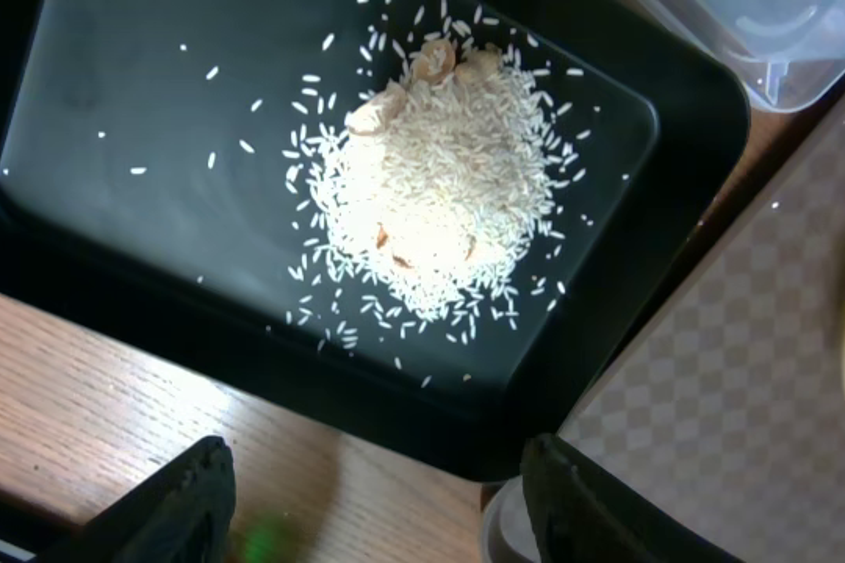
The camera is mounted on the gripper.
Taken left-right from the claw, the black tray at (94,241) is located 12.2 cm left.
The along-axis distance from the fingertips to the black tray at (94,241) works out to 13.6 cm.
